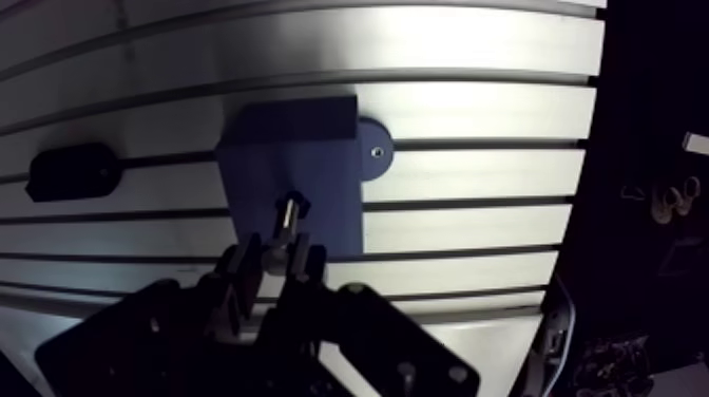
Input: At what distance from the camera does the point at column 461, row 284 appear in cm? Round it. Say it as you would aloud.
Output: Thirty-five centimetres.
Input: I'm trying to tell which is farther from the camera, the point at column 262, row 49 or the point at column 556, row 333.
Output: The point at column 556, row 333.
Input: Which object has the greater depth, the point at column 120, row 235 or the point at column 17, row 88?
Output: The point at column 120, row 235.
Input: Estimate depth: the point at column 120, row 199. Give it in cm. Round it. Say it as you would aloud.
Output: Thirty-one centimetres.
